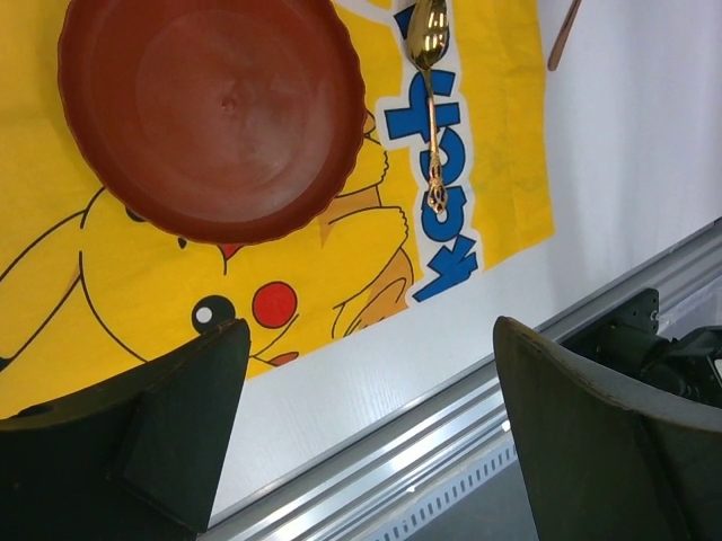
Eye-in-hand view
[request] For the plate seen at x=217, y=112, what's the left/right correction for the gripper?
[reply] Left: 9.5 cm
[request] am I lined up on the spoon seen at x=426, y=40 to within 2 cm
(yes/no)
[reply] No
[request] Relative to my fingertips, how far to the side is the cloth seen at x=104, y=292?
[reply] Left: 16.4 cm
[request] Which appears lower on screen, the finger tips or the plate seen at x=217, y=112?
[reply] The finger tips
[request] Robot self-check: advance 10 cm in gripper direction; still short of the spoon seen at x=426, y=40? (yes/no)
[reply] Yes
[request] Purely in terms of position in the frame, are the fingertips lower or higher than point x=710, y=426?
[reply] Higher
